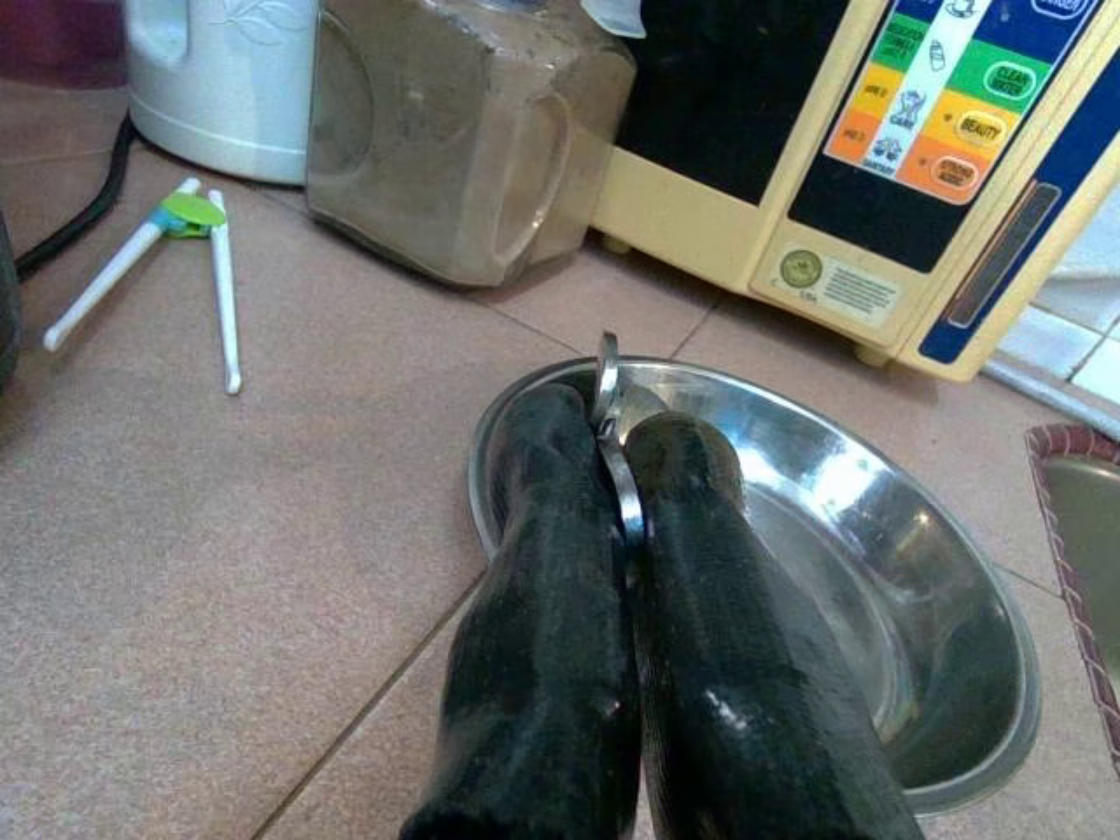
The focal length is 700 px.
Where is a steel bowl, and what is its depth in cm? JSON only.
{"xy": [919, 611], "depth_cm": 21.5}
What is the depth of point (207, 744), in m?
0.138
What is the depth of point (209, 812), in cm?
12.9
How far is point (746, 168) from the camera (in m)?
0.330
